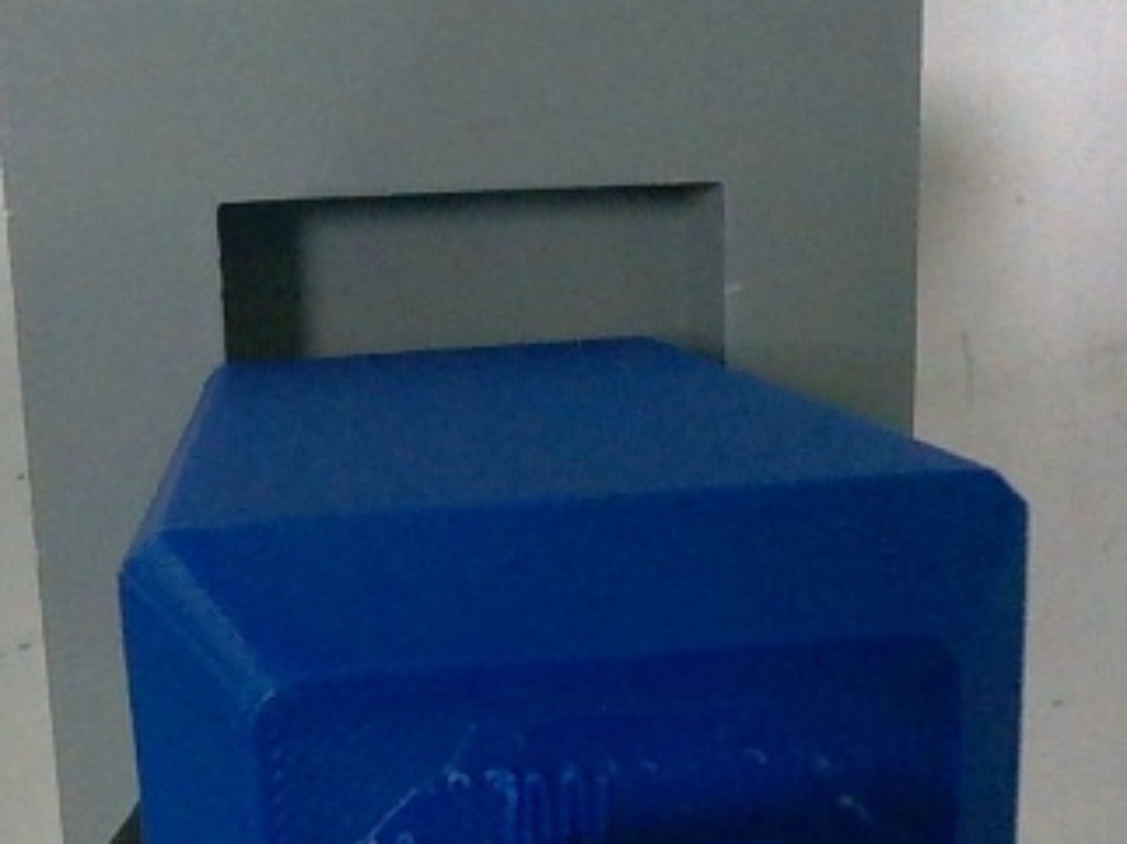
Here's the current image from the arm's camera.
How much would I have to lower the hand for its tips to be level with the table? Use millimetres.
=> The drop is 126 millimeters.
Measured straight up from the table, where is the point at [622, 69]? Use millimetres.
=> It's 79 millimeters up.
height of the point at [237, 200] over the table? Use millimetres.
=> It's 79 millimeters up.
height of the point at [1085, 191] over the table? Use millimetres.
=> It's 0 millimeters up.
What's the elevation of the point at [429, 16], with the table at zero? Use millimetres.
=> Its height is 79 millimeters.
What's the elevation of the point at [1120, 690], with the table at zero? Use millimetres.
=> It's 0 millimeters up.
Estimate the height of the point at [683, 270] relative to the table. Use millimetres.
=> Its height is 70 millimeters.
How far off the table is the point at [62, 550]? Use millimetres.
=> Its height is 79 millimeters.
